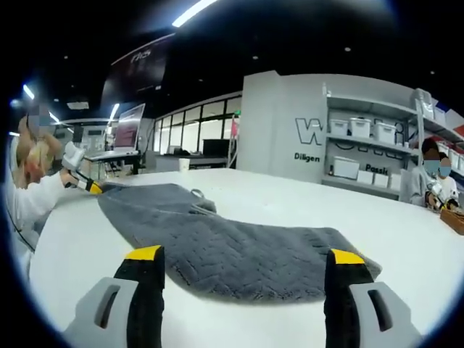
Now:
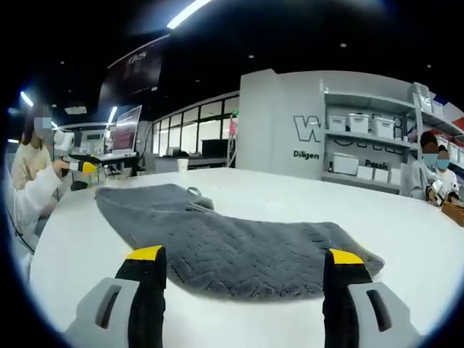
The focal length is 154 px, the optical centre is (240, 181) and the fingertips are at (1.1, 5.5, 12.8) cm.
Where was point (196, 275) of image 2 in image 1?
[201, 278]
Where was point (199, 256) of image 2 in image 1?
[204, 259]
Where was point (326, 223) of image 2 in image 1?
[326, 228]
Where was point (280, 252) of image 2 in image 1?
[282, 256]
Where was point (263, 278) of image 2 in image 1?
[266, 282]
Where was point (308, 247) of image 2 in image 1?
[308, 252]
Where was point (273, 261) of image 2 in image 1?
[275, 265]
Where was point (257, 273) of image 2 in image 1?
[260, 277]
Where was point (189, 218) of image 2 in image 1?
[193, 221]
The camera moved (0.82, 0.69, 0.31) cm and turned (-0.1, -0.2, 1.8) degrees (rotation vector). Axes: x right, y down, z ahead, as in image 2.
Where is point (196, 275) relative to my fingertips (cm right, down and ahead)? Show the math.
Match in image 1: (201, 278)
Lens distortion: too large to triangulate
Depth ≈ 13.5 cm
Right of the camera ≈ -4.7 cm
Down from the camera ≈ 9.8 cm
From the fingertips = (right, down, depth) - fingertips = (-4.7, 9.8, 13.5) - (1.1, 5.5, 12.8) = (-5.8, 4.3, 0.7) cm
Between the fingers? no
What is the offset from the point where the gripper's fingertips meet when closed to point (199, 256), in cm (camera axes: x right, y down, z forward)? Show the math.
Match in image 1: (204, 259)
Lens distortion: too large to triangulate
Depth ≈ 16.0 cm
Right of the camera ≈ -4.8 cm
Down from the camera ≈ 8.7 cm
From the fingertips = (right, down, depth) - fingertips = (-4.8, 8.7, 16.0) - (1.1, 5.5, 12.8) = (-5.9, 3.2, 3.2) cm
Between the fingers? no
